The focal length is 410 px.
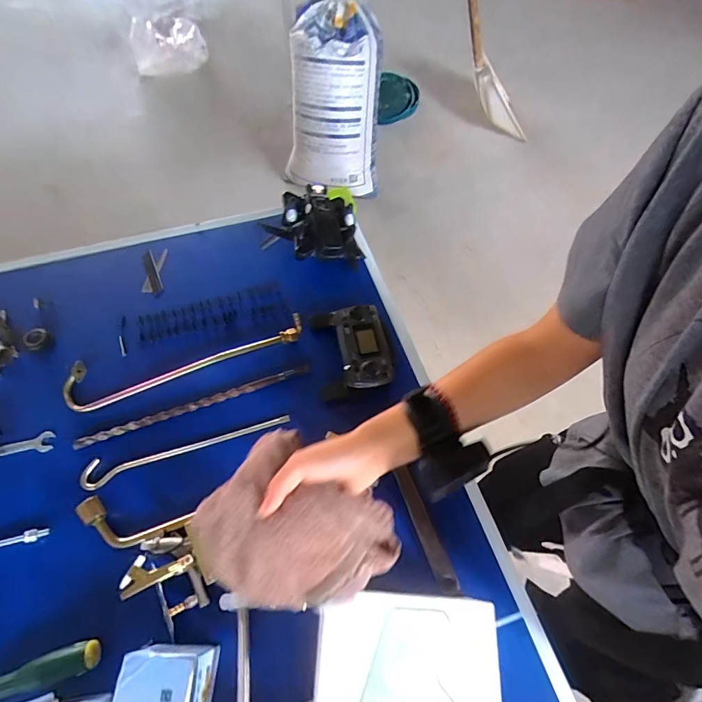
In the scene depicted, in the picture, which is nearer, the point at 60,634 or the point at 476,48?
the point at 60,634

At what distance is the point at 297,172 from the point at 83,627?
1.63m

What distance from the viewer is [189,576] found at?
19.88 inches

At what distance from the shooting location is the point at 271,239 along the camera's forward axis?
71.6 cm

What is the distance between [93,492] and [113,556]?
9.0 centimetres

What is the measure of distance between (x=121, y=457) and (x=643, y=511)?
0.61 metres

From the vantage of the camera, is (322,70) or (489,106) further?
(489,106)

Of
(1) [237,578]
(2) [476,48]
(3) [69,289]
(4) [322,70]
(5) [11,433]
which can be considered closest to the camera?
(1) [237,578]

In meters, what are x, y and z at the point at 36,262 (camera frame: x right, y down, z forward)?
(-0.558, -0.156, 0.733)

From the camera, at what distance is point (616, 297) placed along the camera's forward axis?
279 millimetres

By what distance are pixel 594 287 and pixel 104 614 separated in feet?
2.03

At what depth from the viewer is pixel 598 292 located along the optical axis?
0.961 ft

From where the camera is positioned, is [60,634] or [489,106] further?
[489,106]

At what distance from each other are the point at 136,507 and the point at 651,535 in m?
0.59

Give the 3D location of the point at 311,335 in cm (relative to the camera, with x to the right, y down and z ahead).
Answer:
(-6.3, -2.5, 66.1)

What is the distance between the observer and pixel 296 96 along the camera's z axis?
1521mm

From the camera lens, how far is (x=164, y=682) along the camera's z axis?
0.41m

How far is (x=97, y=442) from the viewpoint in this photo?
0.58 meters

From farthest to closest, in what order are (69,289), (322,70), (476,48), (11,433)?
(476,48), (322,70), (69,289), (11,433)

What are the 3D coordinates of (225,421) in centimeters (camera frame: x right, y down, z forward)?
(-18.3, 10.3, 60.1)

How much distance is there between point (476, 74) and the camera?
1695 millimetres

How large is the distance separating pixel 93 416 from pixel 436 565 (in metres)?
0.52

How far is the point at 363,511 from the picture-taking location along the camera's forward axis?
1.258 feet
